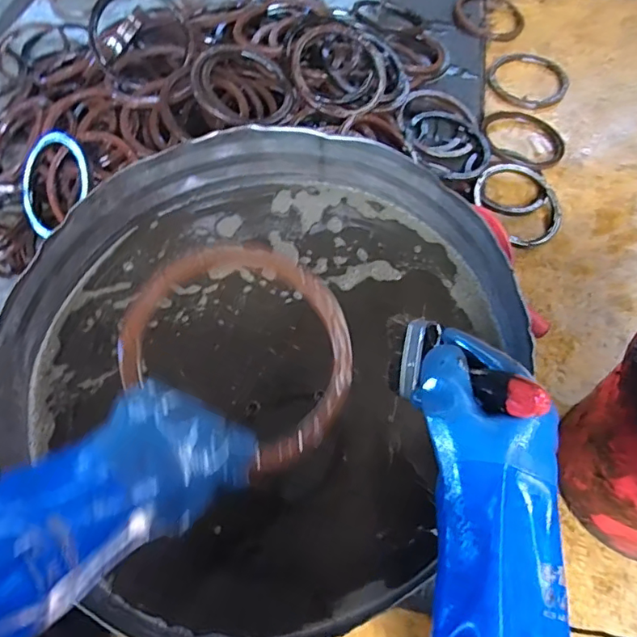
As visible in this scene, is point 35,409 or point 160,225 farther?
point 160,225

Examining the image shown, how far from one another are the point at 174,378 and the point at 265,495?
191 mm

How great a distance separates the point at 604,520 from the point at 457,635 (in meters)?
0.55

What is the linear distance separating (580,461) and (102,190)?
728 mm

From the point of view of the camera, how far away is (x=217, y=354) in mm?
621

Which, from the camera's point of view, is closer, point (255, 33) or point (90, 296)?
point (90, 296)

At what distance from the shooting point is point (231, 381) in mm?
604

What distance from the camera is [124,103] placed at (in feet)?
3.16

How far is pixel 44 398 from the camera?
59.5 cm

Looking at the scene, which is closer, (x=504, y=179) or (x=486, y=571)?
(x=486, y=571)

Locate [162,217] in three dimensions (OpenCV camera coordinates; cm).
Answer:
(-21.3, -13.8, 71.2)

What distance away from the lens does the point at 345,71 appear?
112.3 centimetres

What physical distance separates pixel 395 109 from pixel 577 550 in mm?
896

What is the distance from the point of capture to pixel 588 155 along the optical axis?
1.15 meters

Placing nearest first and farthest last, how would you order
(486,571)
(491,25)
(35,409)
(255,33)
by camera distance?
1. (486,571)
2. (35,409)
3. (255,33)
4. (491,25)

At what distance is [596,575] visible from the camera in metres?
0.74

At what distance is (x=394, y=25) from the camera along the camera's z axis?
1331 millimetres

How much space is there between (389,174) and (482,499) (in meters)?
0.46

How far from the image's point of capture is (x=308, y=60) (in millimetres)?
1125

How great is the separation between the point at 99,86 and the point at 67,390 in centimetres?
70.5

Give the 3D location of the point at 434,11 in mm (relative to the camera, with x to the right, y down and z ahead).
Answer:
(354, -936, 1599)

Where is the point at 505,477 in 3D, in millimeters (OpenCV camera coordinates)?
(112, 95, 312)

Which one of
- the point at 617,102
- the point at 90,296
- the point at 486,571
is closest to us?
the point at 486,571
